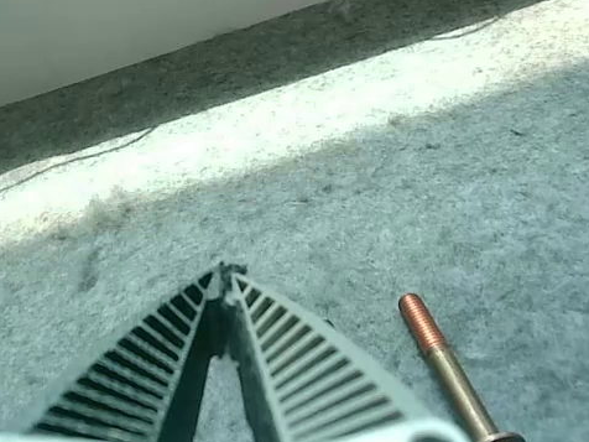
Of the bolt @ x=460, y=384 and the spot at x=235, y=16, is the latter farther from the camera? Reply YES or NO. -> YES
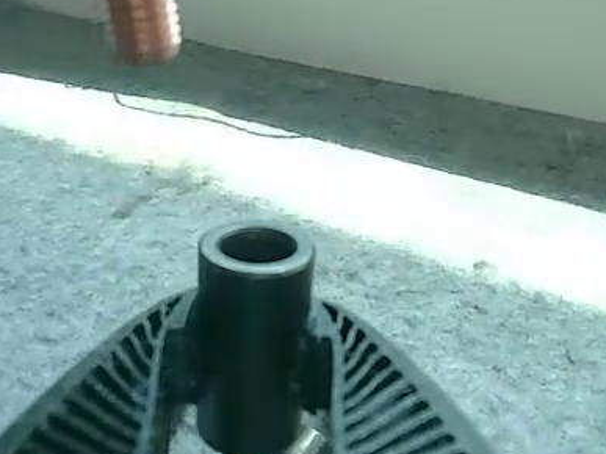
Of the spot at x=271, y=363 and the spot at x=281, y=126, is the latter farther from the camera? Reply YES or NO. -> YES
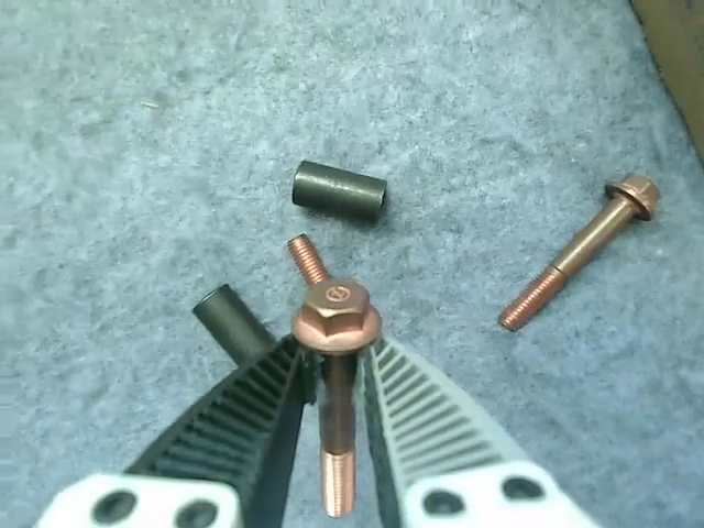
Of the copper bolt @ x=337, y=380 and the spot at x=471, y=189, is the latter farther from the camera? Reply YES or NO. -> YES
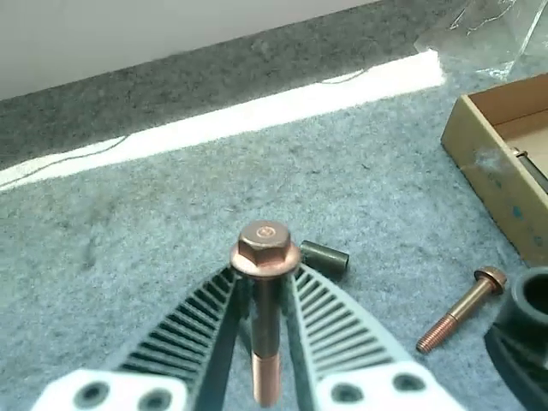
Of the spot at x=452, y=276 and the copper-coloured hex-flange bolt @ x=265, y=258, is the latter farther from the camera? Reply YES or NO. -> NO
